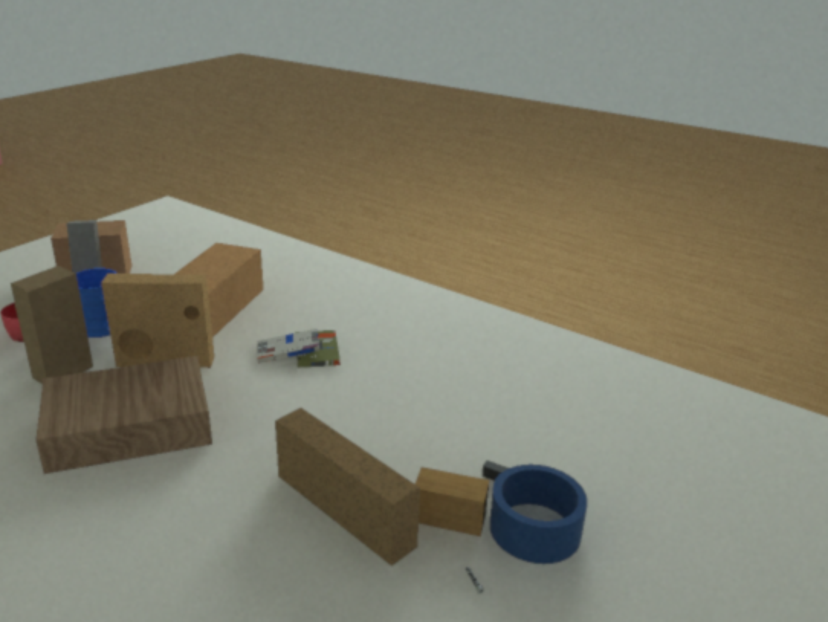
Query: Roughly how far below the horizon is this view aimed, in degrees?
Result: 28 degrees
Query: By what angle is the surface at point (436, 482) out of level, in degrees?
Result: 0 degrees
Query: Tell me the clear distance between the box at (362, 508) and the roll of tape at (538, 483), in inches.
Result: 3.1 inches
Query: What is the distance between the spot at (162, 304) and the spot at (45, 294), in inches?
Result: 5.8 inches
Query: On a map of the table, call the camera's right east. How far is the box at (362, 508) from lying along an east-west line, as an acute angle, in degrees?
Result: 44 degrees
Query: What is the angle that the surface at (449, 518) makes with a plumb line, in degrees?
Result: 0 degrees
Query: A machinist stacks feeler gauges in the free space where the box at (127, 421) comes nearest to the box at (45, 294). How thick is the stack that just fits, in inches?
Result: 2.0 inches
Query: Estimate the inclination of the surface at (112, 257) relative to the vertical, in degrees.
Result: 0 degrees
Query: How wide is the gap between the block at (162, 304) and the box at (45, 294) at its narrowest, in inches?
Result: 1.2 inches
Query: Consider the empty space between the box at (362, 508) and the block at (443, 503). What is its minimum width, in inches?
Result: 0.9 inches
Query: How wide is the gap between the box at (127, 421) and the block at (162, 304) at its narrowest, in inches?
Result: 1.8 inches
